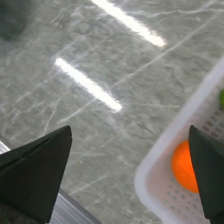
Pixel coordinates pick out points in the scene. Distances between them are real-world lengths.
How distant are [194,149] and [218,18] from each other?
0.794 feet

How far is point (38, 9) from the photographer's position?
0.377m

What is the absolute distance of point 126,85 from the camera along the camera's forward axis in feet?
1.116

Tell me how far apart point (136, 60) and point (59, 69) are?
14.2 centimetres

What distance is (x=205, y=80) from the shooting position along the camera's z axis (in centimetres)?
20.2

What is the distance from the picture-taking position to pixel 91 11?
0.343 metres

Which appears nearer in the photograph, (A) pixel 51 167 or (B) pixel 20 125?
(A) pixel 51 167

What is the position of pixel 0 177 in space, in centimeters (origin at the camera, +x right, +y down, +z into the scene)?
(-4.0, 2.4, 7.9)

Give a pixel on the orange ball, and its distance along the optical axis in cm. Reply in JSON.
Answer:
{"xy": [184, 167], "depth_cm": 25.6}

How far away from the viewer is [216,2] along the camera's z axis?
0.905 feet

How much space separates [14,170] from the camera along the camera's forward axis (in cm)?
8.7

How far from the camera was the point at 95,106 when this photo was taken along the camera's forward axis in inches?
14.36

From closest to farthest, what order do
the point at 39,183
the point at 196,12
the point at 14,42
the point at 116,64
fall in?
1. the point at 39,183
2. the point at 196,12
3. the point at 116,64
4. the point at 14,42

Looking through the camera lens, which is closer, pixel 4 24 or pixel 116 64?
pixel 116 64

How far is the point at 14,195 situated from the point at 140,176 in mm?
176

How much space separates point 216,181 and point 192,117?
137 mm

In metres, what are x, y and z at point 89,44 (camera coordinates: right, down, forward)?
(-0.039, -0.116, 0.353)

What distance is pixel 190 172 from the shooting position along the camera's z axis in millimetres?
252
